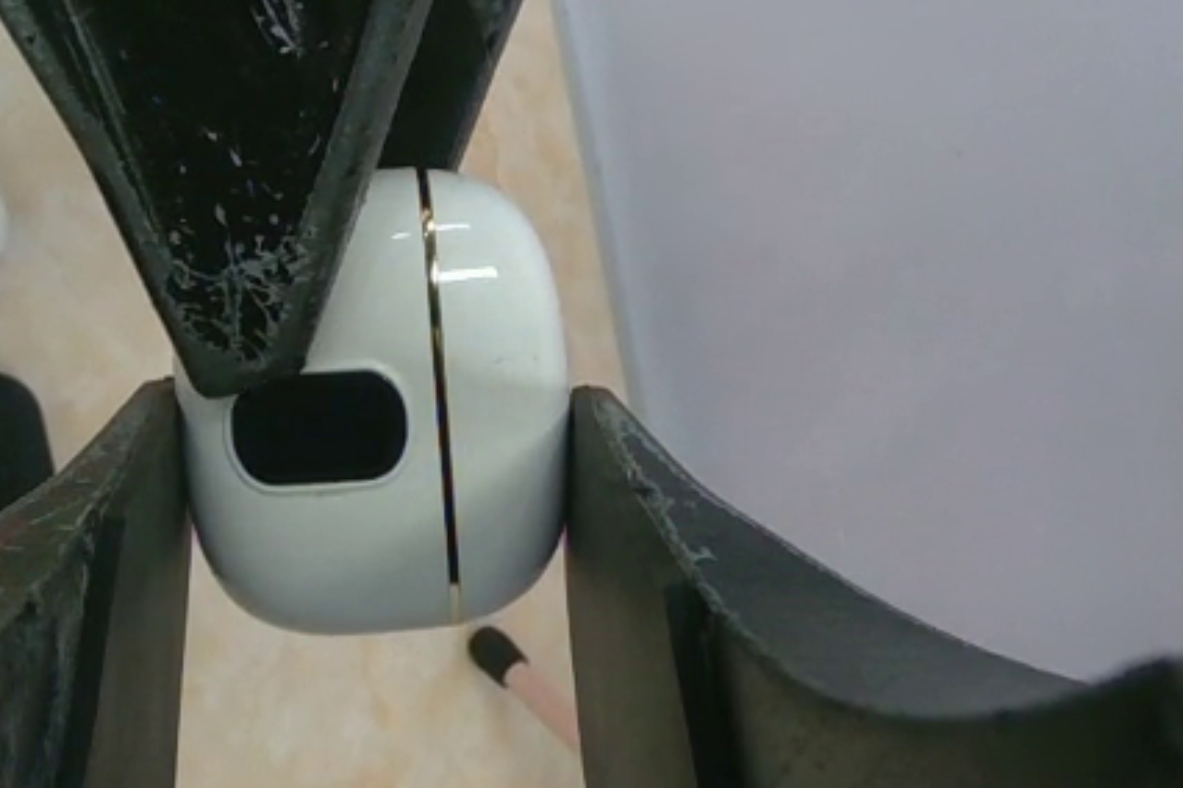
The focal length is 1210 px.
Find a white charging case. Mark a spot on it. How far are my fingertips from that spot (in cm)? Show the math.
Where the fingertips would meet: pixel (390, 413), depth ~ 14.9 cm
White charging case: pixel (370, 434), depth ~ 12.8 cm
Forward = object depth - fingertip depth = 12.8 - 14.9 = -2.1 cm
Right of the fingertips ~ -0.2 cm
Down from the fingertips ~ -0.1 cm
Straight-line distance = sqrt(forward**2 + right**2 + down**2) = sqrt((-2.1)**2 + (-0.2)**2 + (-0.1)**2) = 2.1 cm
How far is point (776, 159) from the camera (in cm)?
62.3
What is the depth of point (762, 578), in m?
0.086
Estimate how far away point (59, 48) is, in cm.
11.6
